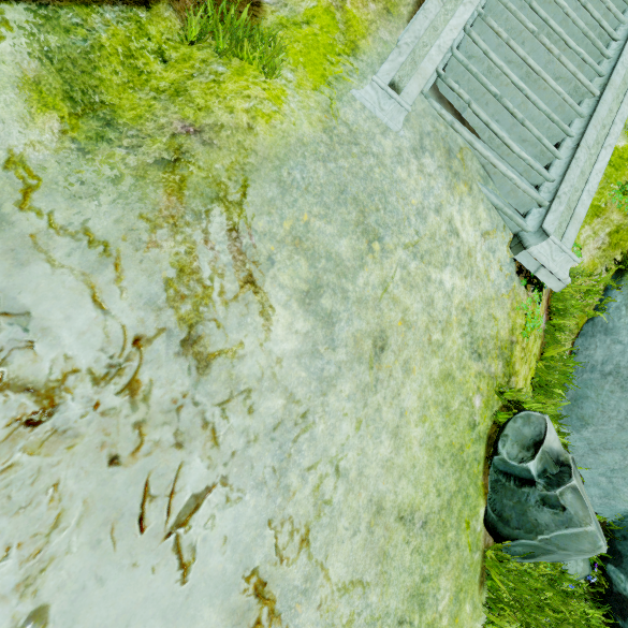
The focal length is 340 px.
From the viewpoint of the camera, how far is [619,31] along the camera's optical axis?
4.96 m

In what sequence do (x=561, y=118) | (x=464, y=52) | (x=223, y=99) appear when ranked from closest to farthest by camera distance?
(x=223, y=99)
(x=464, y=52)
(x=561, y=118)

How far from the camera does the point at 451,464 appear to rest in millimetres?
3329

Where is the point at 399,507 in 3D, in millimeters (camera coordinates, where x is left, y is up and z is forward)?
(-715, -1604, 2920)

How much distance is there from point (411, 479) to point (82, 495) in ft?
7.94

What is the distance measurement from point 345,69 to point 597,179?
3520mm

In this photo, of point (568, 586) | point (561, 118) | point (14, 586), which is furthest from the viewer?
point (568, 586)

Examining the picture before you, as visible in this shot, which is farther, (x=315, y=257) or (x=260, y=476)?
(x=315, y=257)

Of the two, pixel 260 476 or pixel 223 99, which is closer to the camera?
pixel 260 476

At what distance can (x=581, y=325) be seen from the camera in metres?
5.57

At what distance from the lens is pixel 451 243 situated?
3560mm

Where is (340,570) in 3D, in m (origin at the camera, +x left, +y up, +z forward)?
(-0.19, -1.86, 2.56)

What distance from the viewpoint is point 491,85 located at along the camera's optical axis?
4.09m

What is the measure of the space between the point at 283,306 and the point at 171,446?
3.76 ft

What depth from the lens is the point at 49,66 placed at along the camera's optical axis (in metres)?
2.15

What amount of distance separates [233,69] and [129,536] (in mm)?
3271

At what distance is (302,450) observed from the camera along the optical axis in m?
2.47

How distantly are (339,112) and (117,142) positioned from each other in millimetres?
1929

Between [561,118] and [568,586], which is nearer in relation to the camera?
[561,118]

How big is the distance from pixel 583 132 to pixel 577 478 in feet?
13.7

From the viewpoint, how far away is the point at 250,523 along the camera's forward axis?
225 cm

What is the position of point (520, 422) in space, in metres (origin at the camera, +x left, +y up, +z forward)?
(-2.09, -1.09, 3.52)

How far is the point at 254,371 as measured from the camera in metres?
2.36
